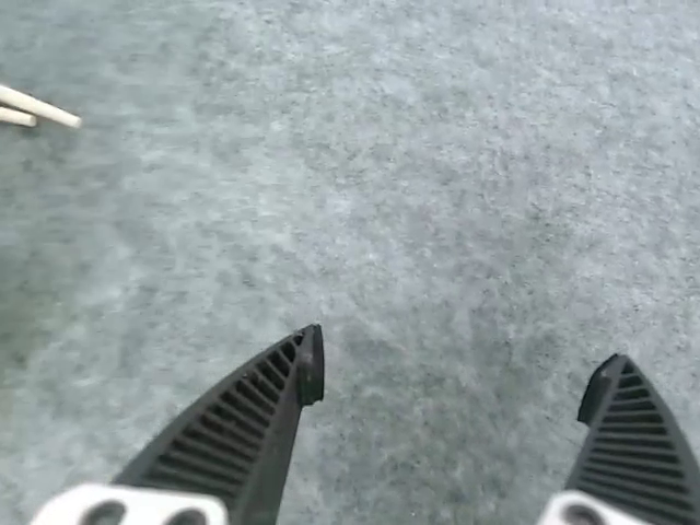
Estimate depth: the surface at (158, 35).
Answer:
20.6 cm
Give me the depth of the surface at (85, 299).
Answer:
16.6 cm
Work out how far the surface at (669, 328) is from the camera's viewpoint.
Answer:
19.6 cm
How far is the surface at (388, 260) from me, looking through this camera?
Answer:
18.6 cm
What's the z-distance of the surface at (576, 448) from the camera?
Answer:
17.4 cm
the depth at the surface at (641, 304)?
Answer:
19.7 cm
